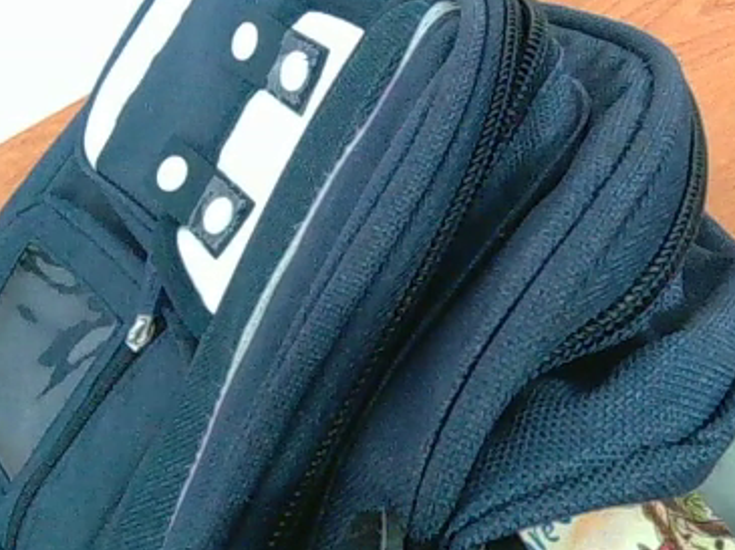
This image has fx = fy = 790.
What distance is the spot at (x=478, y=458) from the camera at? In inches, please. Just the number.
3.7
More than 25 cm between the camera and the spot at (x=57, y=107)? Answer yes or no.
Yes
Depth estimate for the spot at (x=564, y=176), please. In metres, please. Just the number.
0.110
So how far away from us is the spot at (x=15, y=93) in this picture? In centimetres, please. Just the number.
57.5
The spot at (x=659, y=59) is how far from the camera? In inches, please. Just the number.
4.7
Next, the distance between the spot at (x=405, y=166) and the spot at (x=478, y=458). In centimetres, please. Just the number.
4.4
